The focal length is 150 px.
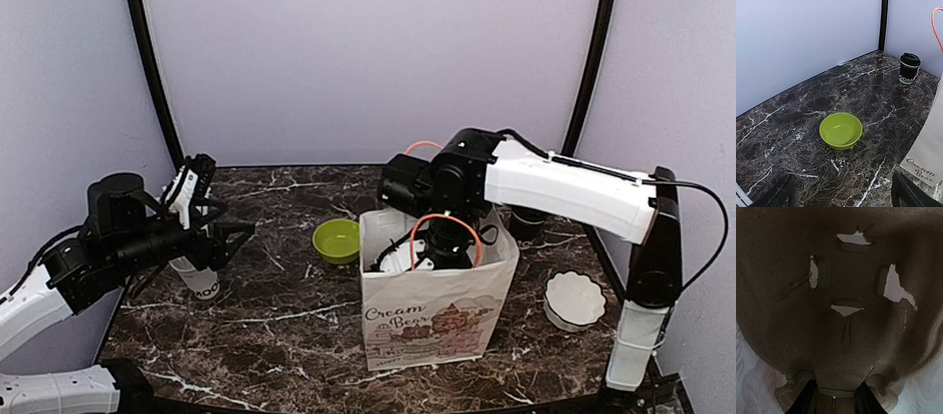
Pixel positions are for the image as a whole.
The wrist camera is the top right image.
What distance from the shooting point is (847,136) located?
1.350 ft

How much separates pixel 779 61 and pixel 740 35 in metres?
0.19

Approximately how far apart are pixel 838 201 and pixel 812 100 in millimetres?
364

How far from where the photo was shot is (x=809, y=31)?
0.56 metres

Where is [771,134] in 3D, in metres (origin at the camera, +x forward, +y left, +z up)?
(0.435, 0.218, -0.100)

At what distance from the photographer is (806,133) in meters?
0.44

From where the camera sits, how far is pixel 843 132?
0.42 meters

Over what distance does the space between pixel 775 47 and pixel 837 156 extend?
44.1 centimetres

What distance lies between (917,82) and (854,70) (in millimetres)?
305

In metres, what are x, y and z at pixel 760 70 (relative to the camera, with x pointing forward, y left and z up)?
(0.505, 0.303, 0.127)

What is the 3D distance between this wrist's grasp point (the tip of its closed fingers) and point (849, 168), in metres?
0.28

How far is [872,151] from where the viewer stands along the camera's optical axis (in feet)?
1.26

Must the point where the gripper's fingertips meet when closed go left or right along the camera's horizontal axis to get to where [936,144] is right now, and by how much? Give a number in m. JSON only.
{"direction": "right", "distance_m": 0.178}

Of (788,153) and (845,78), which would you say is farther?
(845,78)

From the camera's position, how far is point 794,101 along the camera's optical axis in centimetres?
55.0

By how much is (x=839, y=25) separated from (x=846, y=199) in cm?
69.1

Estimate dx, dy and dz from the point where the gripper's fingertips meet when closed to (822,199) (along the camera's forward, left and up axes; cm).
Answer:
(20.0, 4.3, -16.9)

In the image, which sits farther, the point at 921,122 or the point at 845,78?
the point at 845,78

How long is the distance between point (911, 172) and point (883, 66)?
55.2 centimetres

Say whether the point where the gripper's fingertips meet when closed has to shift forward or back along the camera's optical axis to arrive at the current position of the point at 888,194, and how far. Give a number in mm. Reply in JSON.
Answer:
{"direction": "forward", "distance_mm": 199}

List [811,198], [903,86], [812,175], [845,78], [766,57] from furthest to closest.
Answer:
1. [845,78]
2. [903,86]
3. [766,57]
4. [812,175]
5. [811,198]

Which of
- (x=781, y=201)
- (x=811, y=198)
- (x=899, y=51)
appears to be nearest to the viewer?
(x=781, y=201)

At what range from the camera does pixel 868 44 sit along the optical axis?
2.785 feet

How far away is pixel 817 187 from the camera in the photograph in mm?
316

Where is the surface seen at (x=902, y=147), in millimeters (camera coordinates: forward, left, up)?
(385, -179, -125)

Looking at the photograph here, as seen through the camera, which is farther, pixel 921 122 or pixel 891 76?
pixel 891 76

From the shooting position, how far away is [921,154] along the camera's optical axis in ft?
0.88
